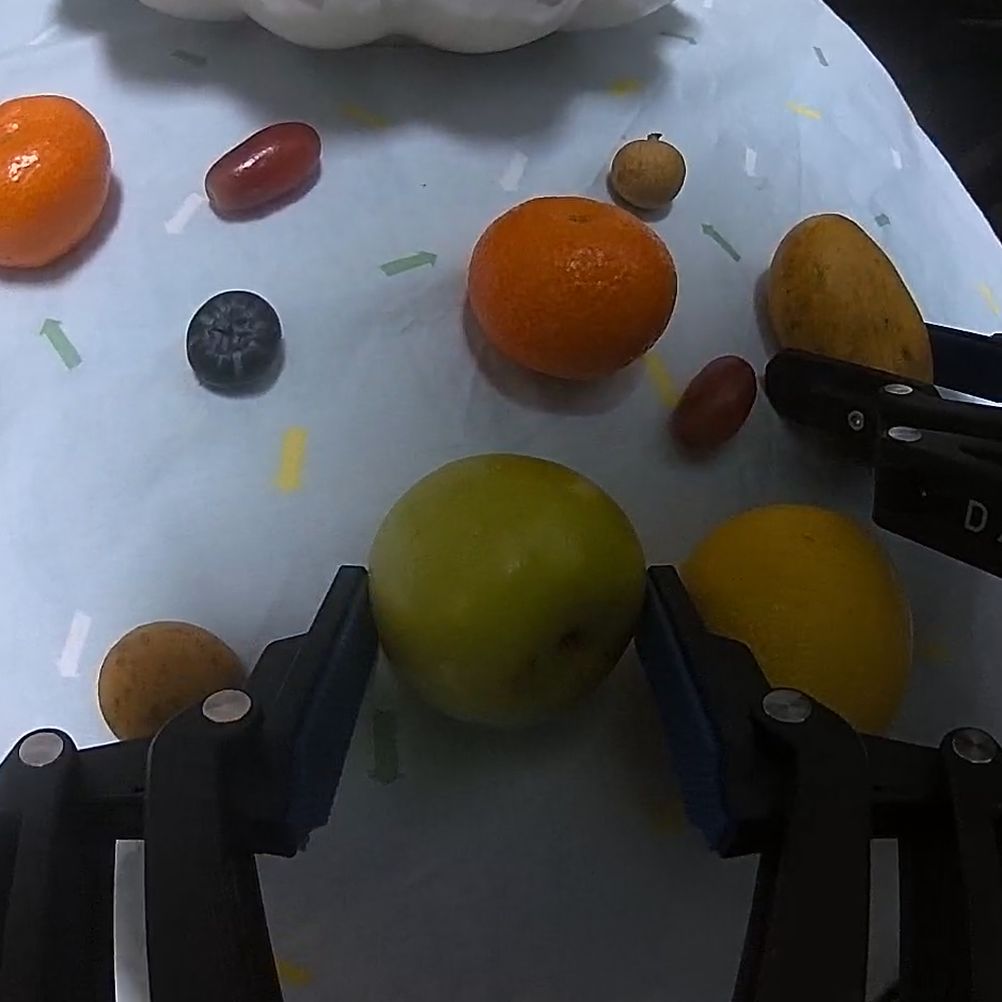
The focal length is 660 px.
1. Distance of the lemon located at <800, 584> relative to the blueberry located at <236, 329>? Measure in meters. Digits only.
0.122
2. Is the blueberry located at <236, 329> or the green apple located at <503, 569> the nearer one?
green apple
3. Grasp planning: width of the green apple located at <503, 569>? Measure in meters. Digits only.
0.045
